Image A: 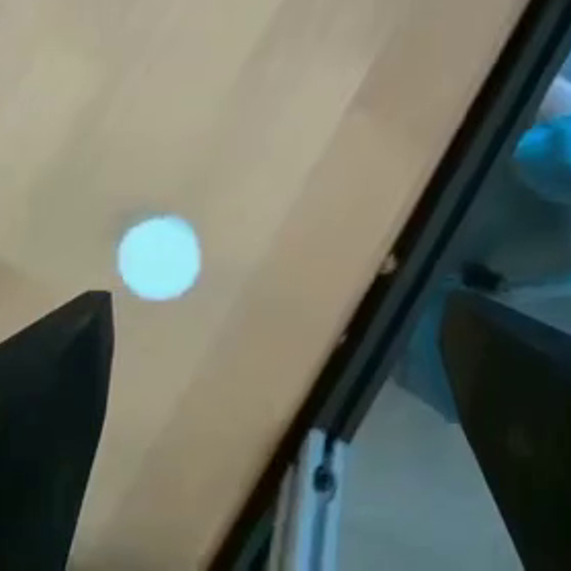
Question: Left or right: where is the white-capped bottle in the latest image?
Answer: left

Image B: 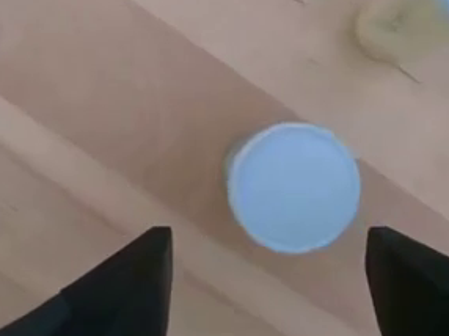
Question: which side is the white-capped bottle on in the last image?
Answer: right

